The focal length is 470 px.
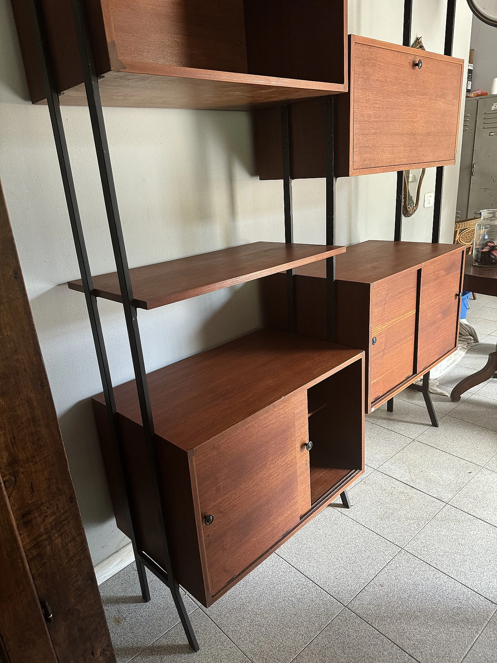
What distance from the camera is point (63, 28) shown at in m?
0.99

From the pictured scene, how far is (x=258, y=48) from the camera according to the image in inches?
59.6

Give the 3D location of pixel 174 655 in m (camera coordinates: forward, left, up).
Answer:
(1.38, 0.22, -0.96)

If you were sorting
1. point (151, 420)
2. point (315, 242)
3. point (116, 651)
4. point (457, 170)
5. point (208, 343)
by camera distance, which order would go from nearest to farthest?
point (151, 420)
point (116, 651)
point (208, 343)
point (315, 242)
point (457, 170)

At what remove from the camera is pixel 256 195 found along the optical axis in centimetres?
181

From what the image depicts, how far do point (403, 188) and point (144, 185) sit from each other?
151 cm

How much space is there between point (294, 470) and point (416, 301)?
35.5 inches

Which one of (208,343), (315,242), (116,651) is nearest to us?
(116,651)

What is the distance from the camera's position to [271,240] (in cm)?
193

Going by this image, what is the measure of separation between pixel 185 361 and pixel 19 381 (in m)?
0.76

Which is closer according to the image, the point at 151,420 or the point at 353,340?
the point at 151,420

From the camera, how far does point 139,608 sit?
154 centimetres

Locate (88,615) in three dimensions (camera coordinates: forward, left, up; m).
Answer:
(1.13, 0.39, -0.69)

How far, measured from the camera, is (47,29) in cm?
105

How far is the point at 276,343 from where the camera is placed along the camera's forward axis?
1.77 metres

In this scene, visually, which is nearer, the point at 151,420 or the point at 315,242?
the point at 151,420

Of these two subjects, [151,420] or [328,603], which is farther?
[328,603]

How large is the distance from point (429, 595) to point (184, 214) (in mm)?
1489

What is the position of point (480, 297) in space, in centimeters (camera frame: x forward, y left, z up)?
(439, -219, 32)

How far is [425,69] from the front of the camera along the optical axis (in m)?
1.73

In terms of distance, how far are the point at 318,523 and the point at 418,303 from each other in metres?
0.98

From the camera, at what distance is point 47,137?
1234mm

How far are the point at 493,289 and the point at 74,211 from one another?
188cm
